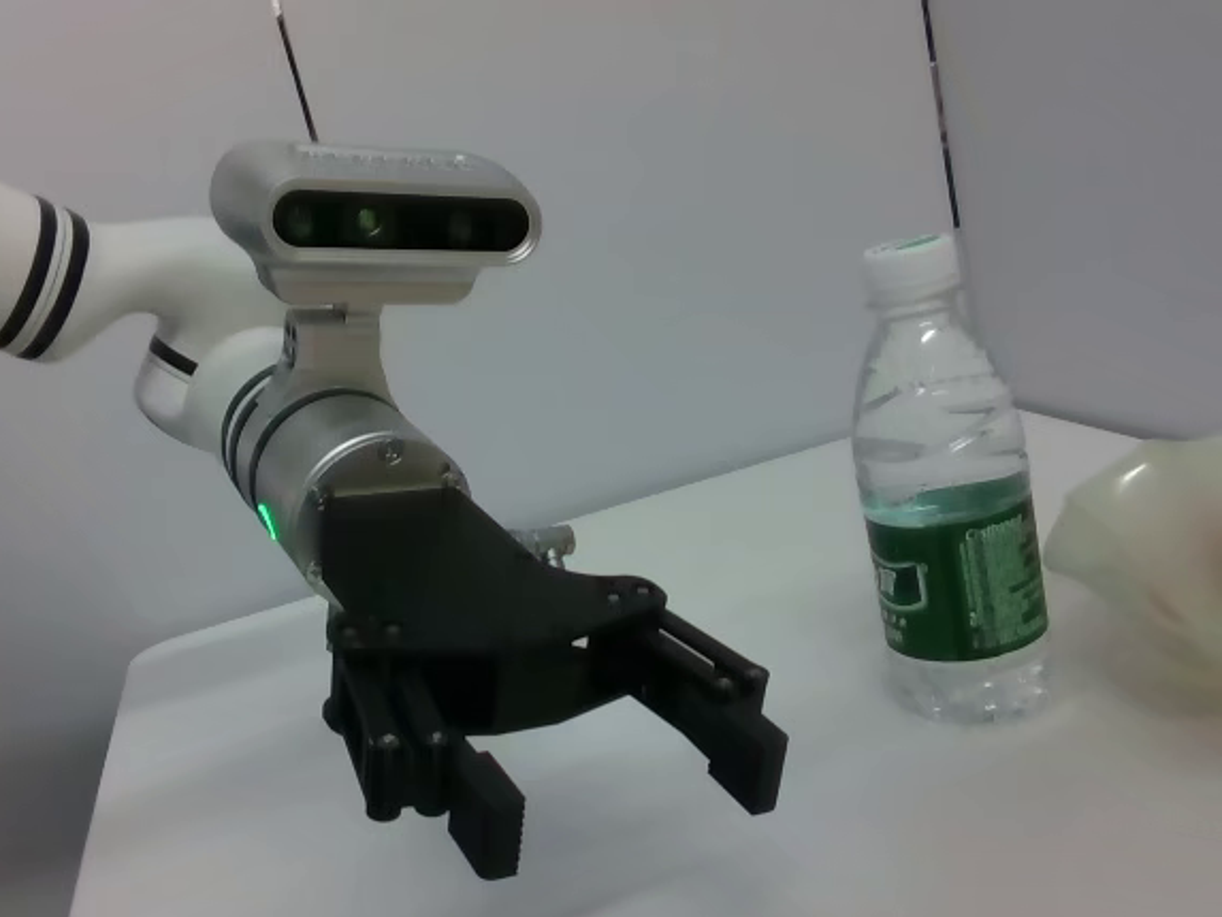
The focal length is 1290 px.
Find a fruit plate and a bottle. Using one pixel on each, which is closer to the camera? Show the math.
Fruit plate: pixel (1148, 555), depth ≈ 52.6 cm
Bottle: pixel (950, 515), depth ≈ 46.2 cm
Compare the depths: 46.2 < 52.6
Closer to the camera: bottle
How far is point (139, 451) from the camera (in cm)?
80.6
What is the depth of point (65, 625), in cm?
82.0
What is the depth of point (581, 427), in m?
0.880
